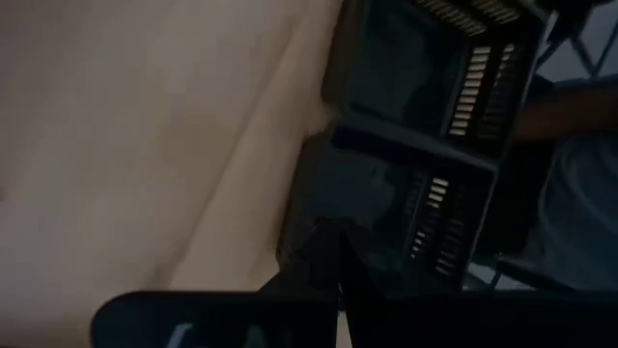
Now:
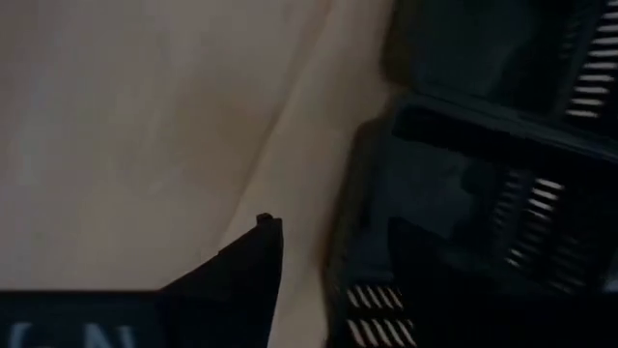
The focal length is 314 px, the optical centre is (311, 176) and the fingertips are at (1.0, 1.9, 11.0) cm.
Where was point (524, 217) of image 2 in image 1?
[426, 208]
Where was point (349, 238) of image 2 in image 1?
[299, 222]
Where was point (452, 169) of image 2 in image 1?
[374, 171]
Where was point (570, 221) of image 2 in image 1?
[454, 209]
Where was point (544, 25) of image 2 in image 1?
[433, 72]
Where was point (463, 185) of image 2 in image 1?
[382, 184]
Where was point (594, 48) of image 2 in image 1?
[463, 90]
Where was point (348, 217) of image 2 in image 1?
[298, 205]
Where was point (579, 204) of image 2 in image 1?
[460, 196]
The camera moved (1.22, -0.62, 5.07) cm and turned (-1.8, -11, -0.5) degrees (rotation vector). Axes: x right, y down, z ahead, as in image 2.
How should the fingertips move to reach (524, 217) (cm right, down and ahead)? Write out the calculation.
In image 1: (426, 208)
Lens distortion: small, but the parallax is too slight for a reliable depth
Estimated depth ≈ 19.0 cm
Right of the camera ≈ 13.1 cm
Down from the camera ≈ 2.5 cm
From the fingertips = (right, down, depth) - fingertips = (13.1, 2.5, 19.0) - (1.0, 1.9, 11.0) = (12.1, 0.6, 8.0) cm
Between the fingers? no
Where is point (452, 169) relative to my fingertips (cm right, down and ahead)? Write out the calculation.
In image 1: (374, 171)
Lens distortion: small, but the parallax is too slight for a reliable depth
Estimated depth ≈ 19.0 cm
Right of the camera = (x - centre x) · depth / focal length = (452 - 311) · 19.0 / 314 = 8.5 cm
Down from the camera = (y - centre y) · depth / focal length = (169 - 176) · 19.0 / 314 = -0.4 cm
From the fingertips = (right, down, depth) - fingertips = (8.5, -0.4, 19.0) - (1.0, 1.9, 11.0) = (7.5, -2.3, 8.0) cm
Between the fingers? no
